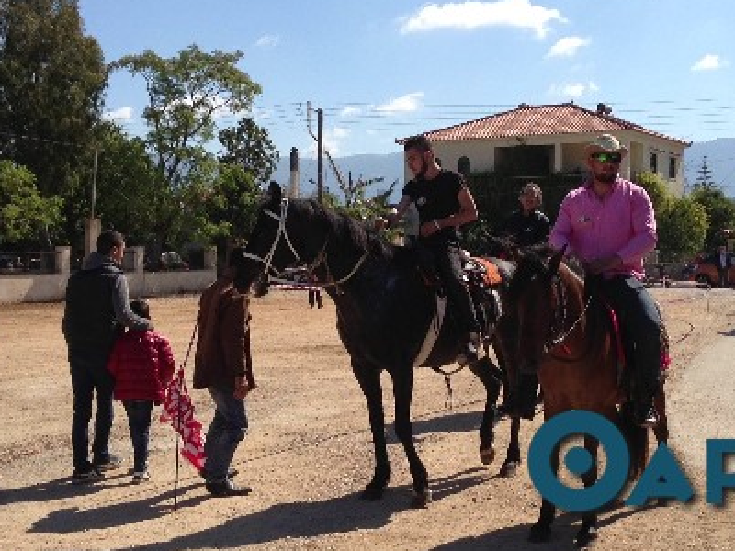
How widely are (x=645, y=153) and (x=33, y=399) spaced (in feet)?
178

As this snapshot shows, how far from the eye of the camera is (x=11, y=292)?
1324 inches

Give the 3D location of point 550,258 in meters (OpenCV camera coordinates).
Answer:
(1.12, -0.11, 5.75)

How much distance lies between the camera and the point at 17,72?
46.9 m

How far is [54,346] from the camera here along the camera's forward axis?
19636 mm

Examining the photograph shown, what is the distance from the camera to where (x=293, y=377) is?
1426 cm

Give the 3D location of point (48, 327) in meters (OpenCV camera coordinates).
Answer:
(-8.02, 1.32, 24.39)

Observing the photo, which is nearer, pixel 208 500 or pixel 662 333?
pixel 662 333

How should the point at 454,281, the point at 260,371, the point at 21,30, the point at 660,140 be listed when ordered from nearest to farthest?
the point at 454,281 < the point at 260,371 < the point at 21,30 < the point at 660,140

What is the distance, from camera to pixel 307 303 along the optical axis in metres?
33.2

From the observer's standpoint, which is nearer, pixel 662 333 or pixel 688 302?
pixel 662 333

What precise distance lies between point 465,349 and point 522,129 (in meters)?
53.2

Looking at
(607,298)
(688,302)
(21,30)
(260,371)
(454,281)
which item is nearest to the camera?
(607,298)

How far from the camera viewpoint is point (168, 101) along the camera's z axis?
4912cm

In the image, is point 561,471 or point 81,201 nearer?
point 561,471

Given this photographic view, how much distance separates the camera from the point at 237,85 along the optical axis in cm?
5015

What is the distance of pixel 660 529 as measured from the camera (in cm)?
607

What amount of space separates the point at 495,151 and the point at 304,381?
4716cm

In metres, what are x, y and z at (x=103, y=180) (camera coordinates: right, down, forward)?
(-13.04, -4.70, 47.65)

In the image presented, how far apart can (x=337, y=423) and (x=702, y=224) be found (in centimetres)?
4965

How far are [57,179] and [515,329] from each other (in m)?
44.9

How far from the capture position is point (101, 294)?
8.20 m

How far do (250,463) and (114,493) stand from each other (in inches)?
50.9
